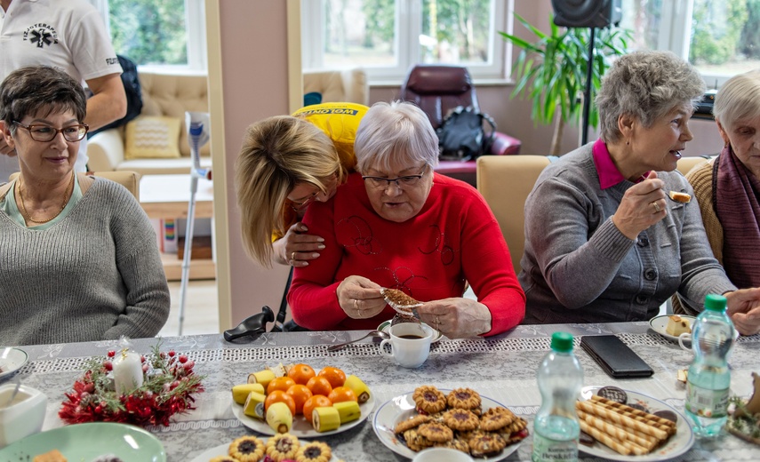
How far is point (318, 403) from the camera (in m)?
1.094
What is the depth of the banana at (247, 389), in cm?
114.1
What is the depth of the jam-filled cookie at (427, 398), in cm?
112.5
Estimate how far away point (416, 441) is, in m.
1.025
